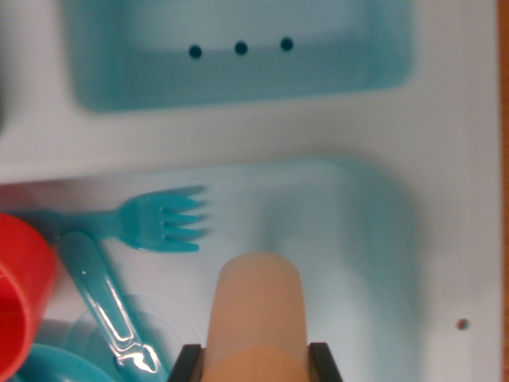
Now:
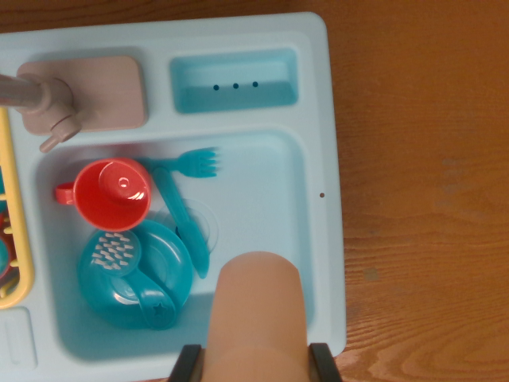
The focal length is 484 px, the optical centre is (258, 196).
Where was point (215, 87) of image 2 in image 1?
[194, 50]
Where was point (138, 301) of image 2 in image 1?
out of view
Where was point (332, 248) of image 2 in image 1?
out of view
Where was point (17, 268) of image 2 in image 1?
out of view
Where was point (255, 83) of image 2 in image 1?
[288, 43]
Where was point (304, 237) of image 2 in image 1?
out of view
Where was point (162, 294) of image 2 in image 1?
out of view
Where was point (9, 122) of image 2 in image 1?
out of view
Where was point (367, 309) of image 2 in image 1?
out of view
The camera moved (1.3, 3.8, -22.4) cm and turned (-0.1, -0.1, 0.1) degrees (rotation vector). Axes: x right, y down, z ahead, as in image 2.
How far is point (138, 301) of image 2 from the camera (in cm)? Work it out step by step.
In image 1: out of view, so can't triangulate
Depth by eye ≈ 42.4 cm
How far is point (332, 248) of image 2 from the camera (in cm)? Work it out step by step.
In image 1: out of view, so can't triangulate
Depth by eye ≈ 37.6 cm
